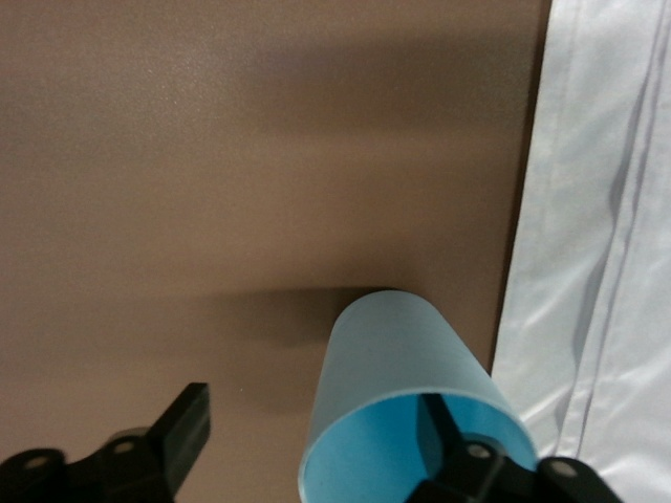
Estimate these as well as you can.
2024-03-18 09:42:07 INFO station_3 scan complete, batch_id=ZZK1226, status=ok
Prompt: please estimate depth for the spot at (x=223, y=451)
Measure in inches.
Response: 9.0 in.

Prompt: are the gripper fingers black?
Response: yes, the gripper fingers are black.

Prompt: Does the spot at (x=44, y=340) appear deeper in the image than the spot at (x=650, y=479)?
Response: No.

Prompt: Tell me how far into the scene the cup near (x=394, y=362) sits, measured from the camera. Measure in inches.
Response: 5.0 in.

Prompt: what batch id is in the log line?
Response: it's ZZK1226

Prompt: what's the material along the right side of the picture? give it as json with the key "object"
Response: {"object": "white fabric"}

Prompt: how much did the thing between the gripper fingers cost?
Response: i can't tell its price from a photo.

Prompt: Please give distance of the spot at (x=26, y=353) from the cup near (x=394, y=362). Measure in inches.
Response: 7.6 in.

